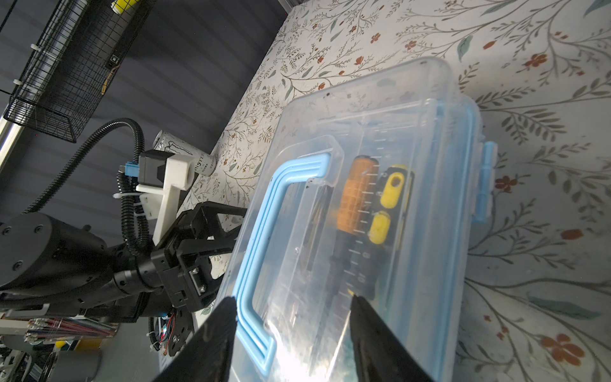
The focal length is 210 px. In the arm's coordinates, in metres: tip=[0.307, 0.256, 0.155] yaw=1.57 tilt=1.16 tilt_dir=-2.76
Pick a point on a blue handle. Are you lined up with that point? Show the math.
Blue handle: at (306, 167)
Going straight down, the gripper lands at: (398, 316)
Error right in the picture ≈ -0.007 m
Error up in the picture ≈ 0.089 m
Picture right, in the arm's axes = (cos(yaw), sin(yaw)) = (cos(1.57), sin(1.57)) = (0.001, 1.000)
Picture up, in the arm's axes = (-sin(yaw), cos(yaw)) = (-1.000, 0.001)
Move = error right * picture right + error up * picture up = -0.007 * (0.001, 1.000) + 0.089 * (-1.000, 0.001) = (-0.089, -0.007) m
New position = tip + move = (0.307, 0.256) + (-0.089, -0.007) = (0.218, 0.249) m
Length of the move = sqrt((-0.089)^2 + (-0.007)^2) = 0.089 m
Lined up (within 0.02 m)? 0.089 >= 0.02, so no
